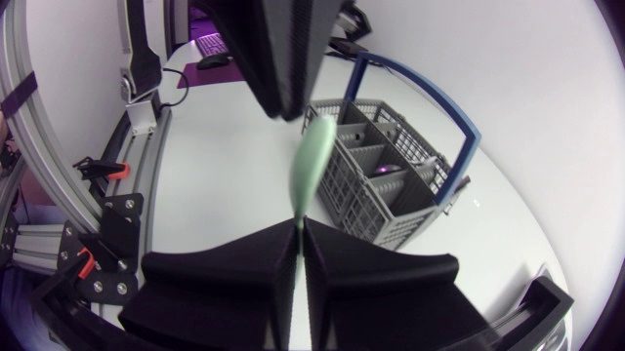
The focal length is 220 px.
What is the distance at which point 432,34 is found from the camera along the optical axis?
65.9cm

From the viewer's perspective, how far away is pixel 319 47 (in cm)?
7.8

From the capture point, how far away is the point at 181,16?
122.10 inches

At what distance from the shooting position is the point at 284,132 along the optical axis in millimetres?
463

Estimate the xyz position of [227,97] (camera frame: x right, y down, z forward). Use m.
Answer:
(-0.202, -0.176, 0.545)

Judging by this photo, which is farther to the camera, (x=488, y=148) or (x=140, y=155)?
(x=488, y=148)

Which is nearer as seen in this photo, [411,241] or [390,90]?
[411,241]

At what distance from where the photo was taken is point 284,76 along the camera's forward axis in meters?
0.070

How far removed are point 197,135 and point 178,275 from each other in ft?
1.447

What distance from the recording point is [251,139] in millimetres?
431

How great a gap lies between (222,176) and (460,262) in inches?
16.91

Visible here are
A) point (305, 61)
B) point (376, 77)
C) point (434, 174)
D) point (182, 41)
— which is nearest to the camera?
point (305, 61)

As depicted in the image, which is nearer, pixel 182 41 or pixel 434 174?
pixel 434 174

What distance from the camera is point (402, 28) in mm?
795

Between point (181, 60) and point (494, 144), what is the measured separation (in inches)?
47.90

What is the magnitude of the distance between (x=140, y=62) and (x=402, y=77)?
968mm

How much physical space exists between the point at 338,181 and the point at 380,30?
102.4 cm

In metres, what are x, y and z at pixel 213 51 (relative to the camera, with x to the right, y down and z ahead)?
(-0.388, -0.489, 0.812)

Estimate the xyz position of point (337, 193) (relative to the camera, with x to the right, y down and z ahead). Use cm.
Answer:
(4.4, 3.8, 28.3)

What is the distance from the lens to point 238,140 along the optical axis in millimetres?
424

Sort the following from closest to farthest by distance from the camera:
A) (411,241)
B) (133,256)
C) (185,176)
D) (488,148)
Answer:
1. (133,256)
2. (411,241)
3. (185,176)
4. (488,148)

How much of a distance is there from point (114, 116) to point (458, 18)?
238.9 centimetres

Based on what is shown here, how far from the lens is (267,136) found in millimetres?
444
